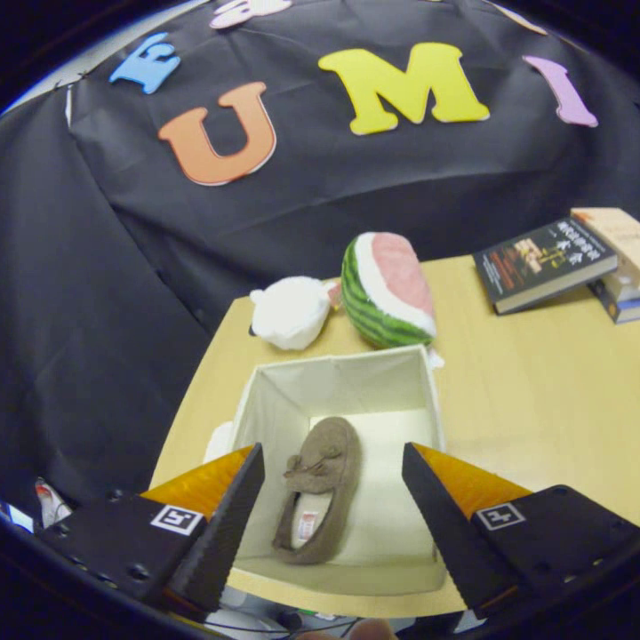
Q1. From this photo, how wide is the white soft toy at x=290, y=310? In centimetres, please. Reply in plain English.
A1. The white soft toy at x=290, y=310 has a width of 13.5 cm.

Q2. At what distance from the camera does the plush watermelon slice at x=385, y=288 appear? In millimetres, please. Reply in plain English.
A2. Along the camera's viewing axis, the plush watermelon slice at x=385, y=288 is 415 mm out.

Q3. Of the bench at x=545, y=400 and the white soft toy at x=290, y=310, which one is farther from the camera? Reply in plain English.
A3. Of the white soft toy at x=290, y=310 and the bench at x=545, y=400, the one with the larger depth is the white soft toy.

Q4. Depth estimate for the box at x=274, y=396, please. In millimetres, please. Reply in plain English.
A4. In camera coordinates, the box at x=274, y=396 has a depth of 309 mm.

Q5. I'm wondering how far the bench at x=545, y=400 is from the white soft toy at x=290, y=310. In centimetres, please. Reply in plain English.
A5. Straight-line distance, the white soft toy at x=290, y=310 to the bench at x=545, y=400: 44.1 cm.

